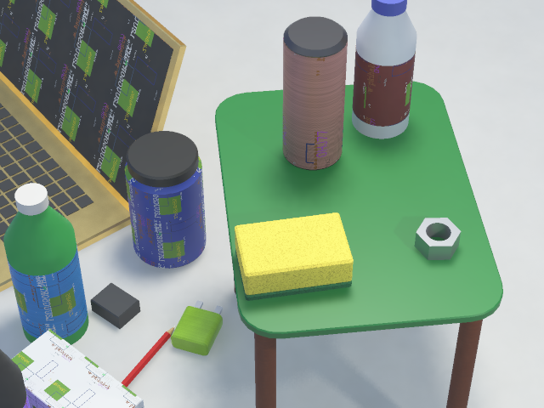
Please estimate how far point [65, 185] lies from the nut at [437, 246].
(a) 0.26 m
(b) 0.56 m
Answer: b
How far off is the sponge at [293, 256] from the block at [115, 305]?
(a) 0.65 m
(b) 0.20 m
(c) 0.11 m
(d) 0.36 m
Answer: d
Estimate the camera's range to the block at [115, 305].
(a) 0.64 m
(b) 1.30 m
(c) 5.38 m
(d) 2.64 m
Answer: b
Let me know the depth of the sponge at [293, 256].
(a) 0.27 m
(b) 0.51 m
(c) 1.92 m
(d) 0.99 m
Answer: d
the depth at point [14, 76]?
(a) 1.55 m
(b) 5.82 m
(c) 3.74 m
(d) 2.41 m
Answer: a
What distance is the charger at [197, 329] from the camera at?
(a) 3.43 m
(b) 1.28 m
(c) 2.09 m
(d) 5.63 m
Answer: b
Which object has the greater depth, point [65, 185] or point [257, 265]?
(a) point [257, 265]
(b) point [65, 185]
Answer: b
